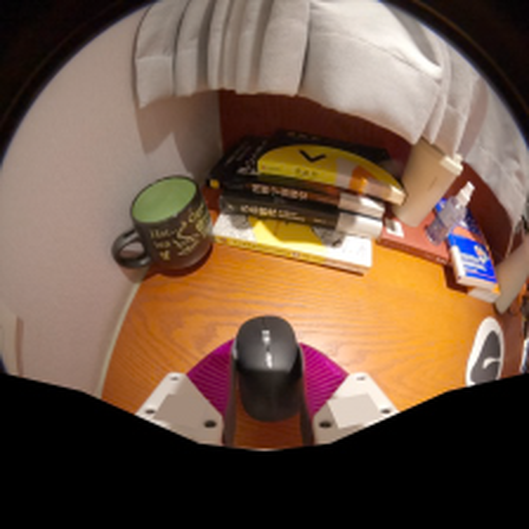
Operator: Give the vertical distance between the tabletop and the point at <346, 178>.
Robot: 8.9 centimeters
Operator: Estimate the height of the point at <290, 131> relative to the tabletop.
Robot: 8.7 centimeters
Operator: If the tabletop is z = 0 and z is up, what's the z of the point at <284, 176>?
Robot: 7.4 centimeters
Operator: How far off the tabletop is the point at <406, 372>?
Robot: 0.0 centimeters
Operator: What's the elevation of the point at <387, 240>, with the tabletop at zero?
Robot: 1.6 centimeters
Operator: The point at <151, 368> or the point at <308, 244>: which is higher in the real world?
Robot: The point at <308, 244>
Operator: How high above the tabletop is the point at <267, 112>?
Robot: 11.7 centimeters
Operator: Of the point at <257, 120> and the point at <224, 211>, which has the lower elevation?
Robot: The point at <224, 211>
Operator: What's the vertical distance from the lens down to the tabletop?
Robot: 22.6 centimeters
